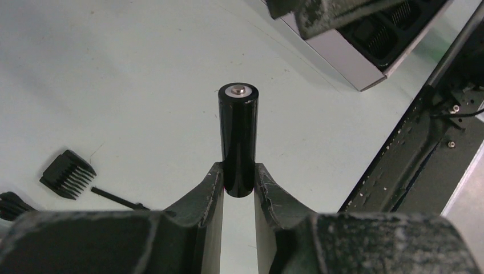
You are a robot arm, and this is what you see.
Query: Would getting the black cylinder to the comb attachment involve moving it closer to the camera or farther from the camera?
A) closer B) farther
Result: B
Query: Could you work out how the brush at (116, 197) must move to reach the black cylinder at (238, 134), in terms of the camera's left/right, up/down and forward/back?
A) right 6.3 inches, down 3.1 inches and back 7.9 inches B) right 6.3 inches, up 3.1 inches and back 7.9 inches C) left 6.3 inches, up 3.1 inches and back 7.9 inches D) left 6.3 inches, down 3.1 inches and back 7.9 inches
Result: B
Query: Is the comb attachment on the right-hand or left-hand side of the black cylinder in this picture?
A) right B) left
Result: B
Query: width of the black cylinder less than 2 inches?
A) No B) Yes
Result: B
